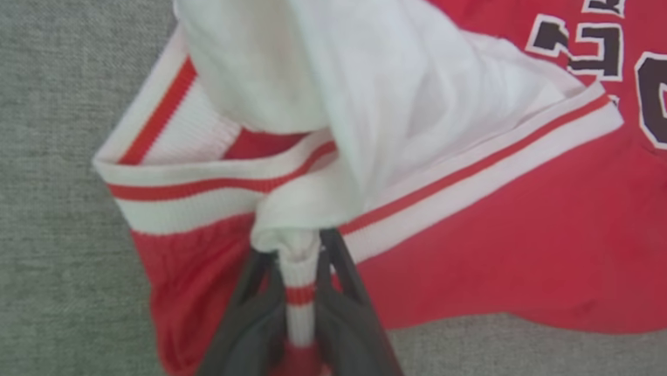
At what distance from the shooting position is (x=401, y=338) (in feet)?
0.466

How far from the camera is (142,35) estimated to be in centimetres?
12.6

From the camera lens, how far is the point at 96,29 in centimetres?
12.2

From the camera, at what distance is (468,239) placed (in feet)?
0.472

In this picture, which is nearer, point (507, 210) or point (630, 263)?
point (507, 210)

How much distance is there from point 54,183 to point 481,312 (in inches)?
5.44

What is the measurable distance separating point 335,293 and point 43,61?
10.3 cm

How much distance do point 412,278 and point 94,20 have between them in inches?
4.81

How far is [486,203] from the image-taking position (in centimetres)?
14.5

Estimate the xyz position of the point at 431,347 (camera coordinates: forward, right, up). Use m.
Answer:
(0.146, 0.033, -0.054)

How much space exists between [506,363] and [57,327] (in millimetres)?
147

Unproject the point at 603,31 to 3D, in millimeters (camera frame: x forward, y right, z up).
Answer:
(190, 116, 67)

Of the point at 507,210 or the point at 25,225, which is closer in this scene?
the point at 25,225

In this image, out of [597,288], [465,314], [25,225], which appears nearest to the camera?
[25,225]

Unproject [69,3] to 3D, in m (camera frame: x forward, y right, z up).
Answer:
(0.120, -0.075, 0.053)

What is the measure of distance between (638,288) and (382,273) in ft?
0.401

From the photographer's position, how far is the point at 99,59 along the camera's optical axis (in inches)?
4.74

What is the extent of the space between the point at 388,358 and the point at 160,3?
12.0 cm

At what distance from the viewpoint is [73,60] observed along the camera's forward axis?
0.387 feet

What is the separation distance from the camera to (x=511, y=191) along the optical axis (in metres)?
0.149

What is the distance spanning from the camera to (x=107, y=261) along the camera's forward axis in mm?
113

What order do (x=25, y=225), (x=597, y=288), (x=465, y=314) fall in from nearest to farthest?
(x=25, y=225) < (x=465, y=314) < (x=597, y=288)

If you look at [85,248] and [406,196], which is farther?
[406,196]
